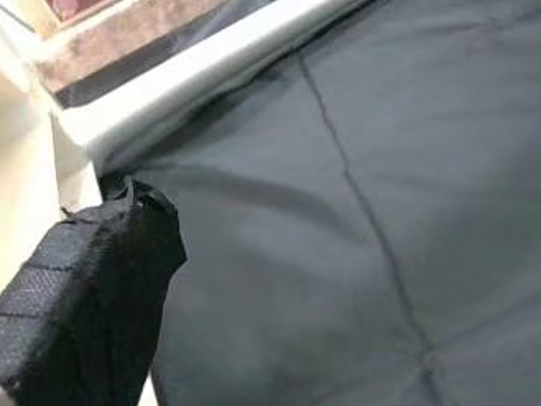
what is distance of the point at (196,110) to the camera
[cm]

52.3 centimetres

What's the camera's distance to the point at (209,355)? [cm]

31.0 centimetres

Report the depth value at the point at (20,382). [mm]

67 millimetres

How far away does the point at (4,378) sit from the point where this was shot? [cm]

6.6 centimetres

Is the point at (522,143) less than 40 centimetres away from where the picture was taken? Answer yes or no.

Yes

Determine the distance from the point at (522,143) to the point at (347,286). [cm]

10.8 centimetres

